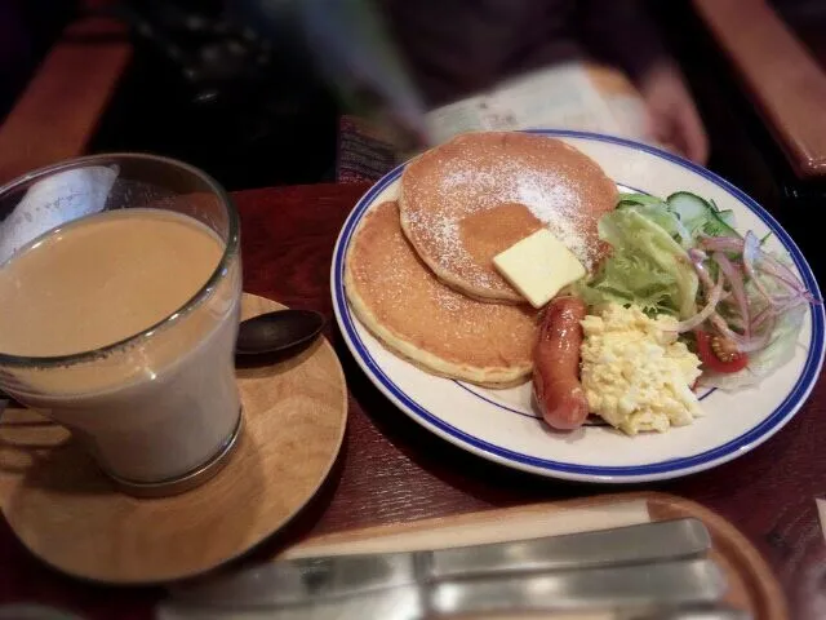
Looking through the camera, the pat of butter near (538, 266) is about 20.7 inches away.
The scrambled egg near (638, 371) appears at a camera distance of 18.7 inches.
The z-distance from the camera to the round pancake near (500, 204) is 22.5 inches.
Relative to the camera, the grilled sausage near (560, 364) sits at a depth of 18.9 inches.
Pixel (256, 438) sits 18.0 inches from the camera.
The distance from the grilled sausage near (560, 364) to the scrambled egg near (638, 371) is 1.3 inches.
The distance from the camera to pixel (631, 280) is 20.5 inches.
